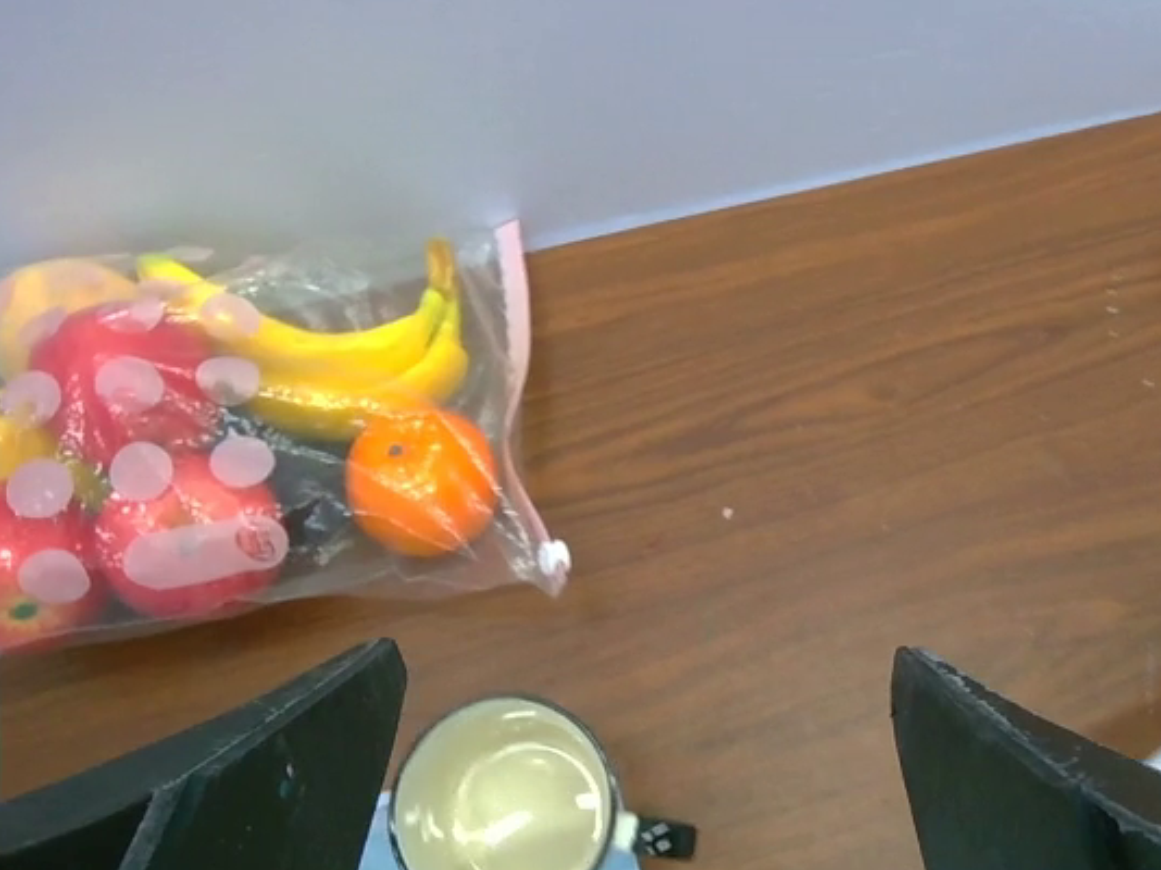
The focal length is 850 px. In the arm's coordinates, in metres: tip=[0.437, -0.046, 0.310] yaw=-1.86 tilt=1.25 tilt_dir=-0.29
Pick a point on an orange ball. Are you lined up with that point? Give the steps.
Orange ball: pixel (422, 470)
Where the gripper would land, going straight down: (662, 810)
Gap right in the picture ~ -0.116 m
Gap up in the picture ~ 0.147 m
Picture right, in the arm's axes = (cos(yaw), sin(yaw)) = (cos(-1.86), sin(-1.86)) = (-0.285, -0.958)
Picture up, in the arm's axes = (-sin(yaw), cos(yaw)) = (0.958, -0.285)
Move = gap right * picture right + gap up * picture up = -0.116 * (-0.285, -0.958) + 0.147 * (0.958, -0.285) = (0.174, 0.069) m
Target = tip + move = (0.437, -0.046) + (0.174, 0.069) = (0.611, 0.023) m
Distance to move = sqrt(0.174**2 + 0.069**2) = 0.187 m
Lined up (within 0.02 m)? 0.187 >= 0.02, so no
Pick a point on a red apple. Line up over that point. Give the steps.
Red apple: pixel (190, 536)
Where the gripper would land, going straight down: (662, 810)
Gap right in the picture ~ -0.205 m
Gap up in the picture ~ 0.104 m
Picture right, in the arm's axes = (cos(yaw), sin(yaw)) = (cos(-1.86), sin(-1.86)) = (-0.285, -0.958)
Picture up, in the arm's axes = (-sin(yaw), cos(yaw)) = (0.958, -0.285)
Move = gap right * picture right + gap up * picture up = -0.205 * (-0.285, -0.958) + 0.104 * (0.958, -0.285) = (0.158, 0.167) m
Target = tip + move = (0.437, -0.046) + (0.158, 0.167) = (0.595, 0.121) m
Distance to move = sqrt(0.158**2 + 0.167**2) = 0.230 m
Lined up already (within 0.02 m)? 0.230 >= 0.02, so no
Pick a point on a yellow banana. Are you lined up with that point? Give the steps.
Yellow banana: pixel (368, 353)
Where the gripper would land, going straight down: (662, 810)
Gap right in the picture ~ -0.152 m
Gap up in the picture ~ 0.215 m
Picture right, in the arm's axes = (cos(yaw), sin(yaw)) = (cos(-1.86), sin(-1.86)) = (-0.285, -0.958)
Picture up, in the arm's axes = (-sin(yaw), cos(yaw)) = (0.958, -0.285)
Move = gap right * picture right + gap up * picture up = -0.152 * (-0.285, -0.958) + 0.215 * (0.958, -0.285) = (0.249, 0.084) m
Target = tip + move = (0.437, -0.046) + (0.249, 0.084) = (0.686, 0.038) m
Distance to move = sqrt(0.249**2 + 0.084**2) = 0.263 m
Lined up (within 0.02 m)? 0.263 >= 0.02, so no
